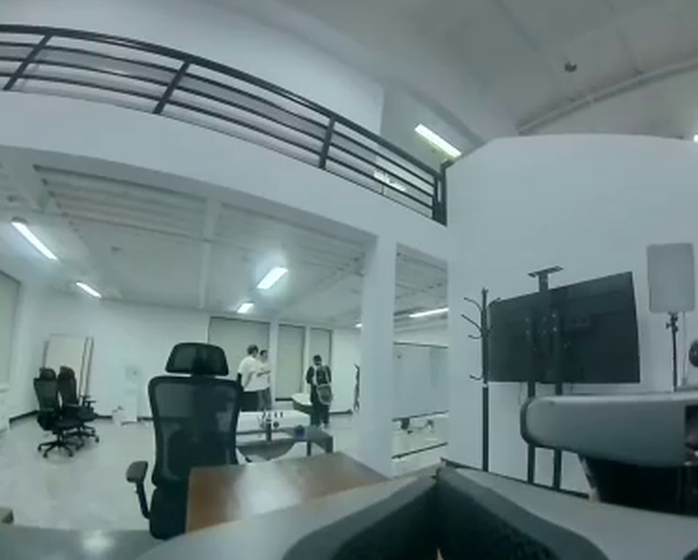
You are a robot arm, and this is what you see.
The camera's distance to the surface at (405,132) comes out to 5.1 m.
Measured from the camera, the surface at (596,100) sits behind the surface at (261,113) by 1.1 m.
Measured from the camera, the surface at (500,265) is 2.6 m away.
